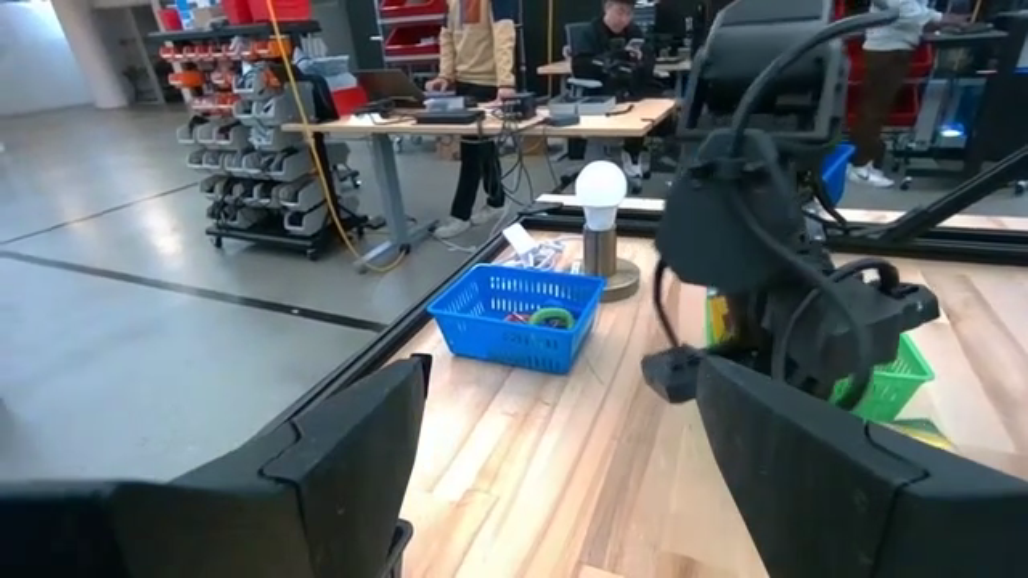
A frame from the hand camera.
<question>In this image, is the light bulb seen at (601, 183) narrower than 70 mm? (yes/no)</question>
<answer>yes</answer>
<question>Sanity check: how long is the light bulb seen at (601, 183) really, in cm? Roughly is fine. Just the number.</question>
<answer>8</answer>
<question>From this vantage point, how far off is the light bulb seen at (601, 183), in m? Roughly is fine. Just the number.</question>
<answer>0.58</answer>
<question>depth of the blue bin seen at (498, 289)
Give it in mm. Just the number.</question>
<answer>587</answer>
